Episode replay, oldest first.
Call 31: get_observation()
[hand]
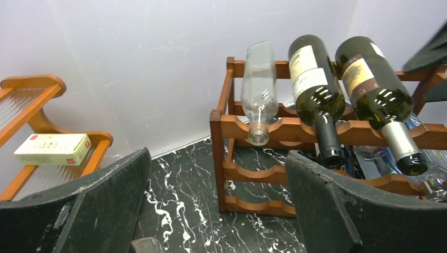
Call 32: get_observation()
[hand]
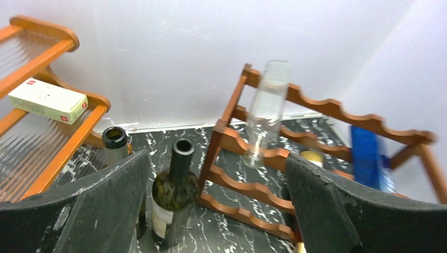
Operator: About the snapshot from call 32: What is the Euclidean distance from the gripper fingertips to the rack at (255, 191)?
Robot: approx. 0.310 m
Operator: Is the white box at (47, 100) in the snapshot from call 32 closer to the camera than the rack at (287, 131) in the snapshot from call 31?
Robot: no
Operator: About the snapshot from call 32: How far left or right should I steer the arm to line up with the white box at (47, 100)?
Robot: left: 0.311 m
